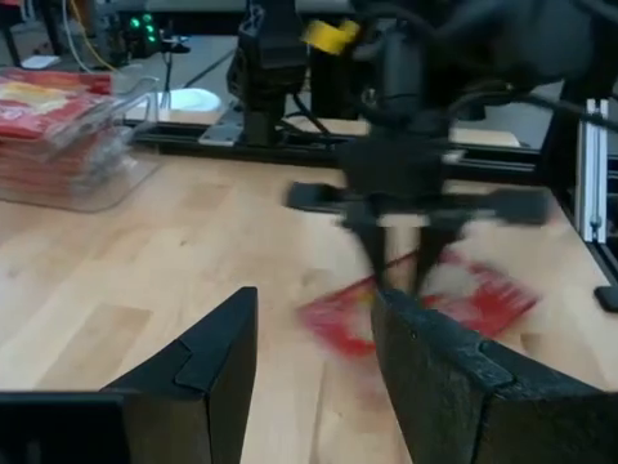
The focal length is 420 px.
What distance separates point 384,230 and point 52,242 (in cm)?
32.1

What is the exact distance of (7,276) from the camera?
34.9 cm

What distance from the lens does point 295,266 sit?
1.242 ft

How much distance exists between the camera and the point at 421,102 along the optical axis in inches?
11.08

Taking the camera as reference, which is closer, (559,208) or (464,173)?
(559,208)

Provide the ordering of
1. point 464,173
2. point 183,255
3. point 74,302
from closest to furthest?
point 74,302 < point 183,255 < point 464,173

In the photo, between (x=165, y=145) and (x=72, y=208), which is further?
(x=165, y=145)

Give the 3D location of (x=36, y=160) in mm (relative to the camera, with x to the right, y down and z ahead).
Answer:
(-291, -77, 422)

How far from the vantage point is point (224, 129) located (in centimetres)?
58.3

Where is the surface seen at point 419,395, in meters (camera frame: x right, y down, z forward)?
(0.020, 0.030, 0.078)

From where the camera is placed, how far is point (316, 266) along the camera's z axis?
380mm

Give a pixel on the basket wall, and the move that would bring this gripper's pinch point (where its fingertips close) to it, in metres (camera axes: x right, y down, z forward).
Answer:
(107, 182), offset (-0.242, -0.079, 0.370)

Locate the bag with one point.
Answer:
(482,297)

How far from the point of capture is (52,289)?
1.113 ft

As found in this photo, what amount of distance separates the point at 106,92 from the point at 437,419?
1.640 ft

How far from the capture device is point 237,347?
3.06 inches

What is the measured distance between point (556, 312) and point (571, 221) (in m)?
0.16

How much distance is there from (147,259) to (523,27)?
1.081 feet

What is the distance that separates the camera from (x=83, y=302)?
1.076ft
